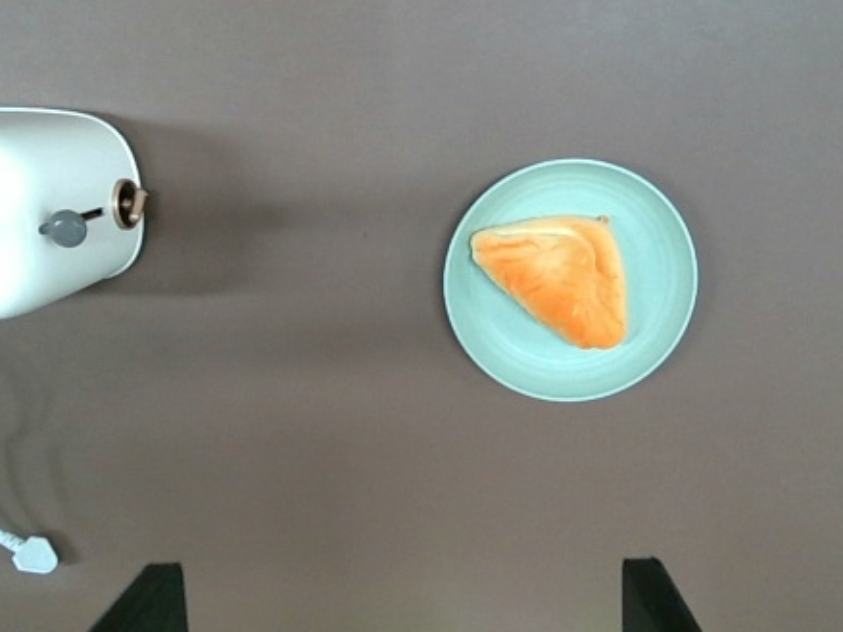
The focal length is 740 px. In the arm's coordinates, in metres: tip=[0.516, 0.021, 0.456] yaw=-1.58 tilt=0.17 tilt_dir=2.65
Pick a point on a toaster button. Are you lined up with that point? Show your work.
Toaster button: pixel (68, 231)
Spot straight below the gripper: (492, 207)
Error right in the image ≈ -0.265 m
Error up in the image ≈ 0.012 m (as if seen from straight overhead; perspective puts the point's pixel below the landing spot)
Image right, in the arm's axes = (cos(yaw), sin(yaw)) = (cos(-1.58), sin(-1.58)) = (-0.009, -1.000)
Image up, in the arm's axes = (-sin(yaw), cos(yaw)) = (1.000, -0.009)
Move = error right * image right + error up * image up = -0.265 * (-0.009, -1.000) + 0.012 * (1.000, -0.009) = (0.014, 0.265) m
Target = tip + move = (0.516, 0.021) + (0.014, 0.265) = (0.530, 0.286) m
Distance to move = sqrt(0.014^2 + 0.265^2) = 0.265 m
Lined up (within 0.02 m)? 0.265 >= 0.02, so no
